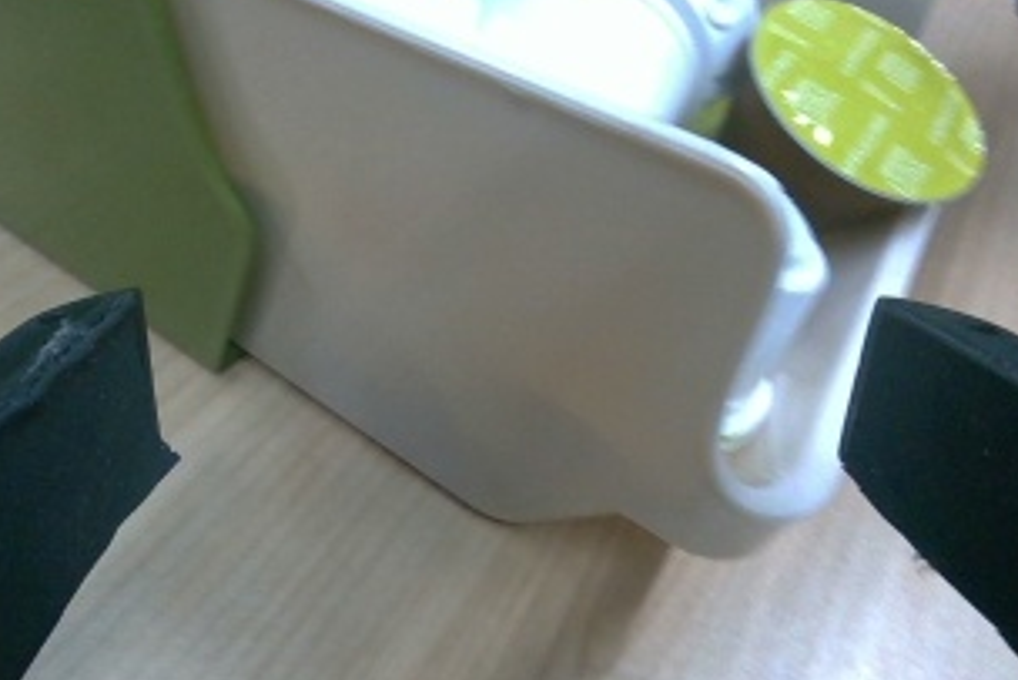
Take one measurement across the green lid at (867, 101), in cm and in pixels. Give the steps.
True size ≈ 5.2 cm
Opposite edges: (765, 14), (966, 186)
Size in pixels = √((966 - 765)² + (186 - 14)²) = 265 px
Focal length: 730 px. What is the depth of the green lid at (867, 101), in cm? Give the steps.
Distance from the camera = focal length · true size / size in pixels = 730 · 5.2 / 265 = 14.3 cm
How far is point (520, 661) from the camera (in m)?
0.146
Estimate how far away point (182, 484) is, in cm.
17.1
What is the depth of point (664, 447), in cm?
10.7
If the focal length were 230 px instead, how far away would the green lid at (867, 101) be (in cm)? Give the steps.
Distance from the camera = focal length · true size / size in pixels = 230 · 5.2 / 265 = 4.5 cm
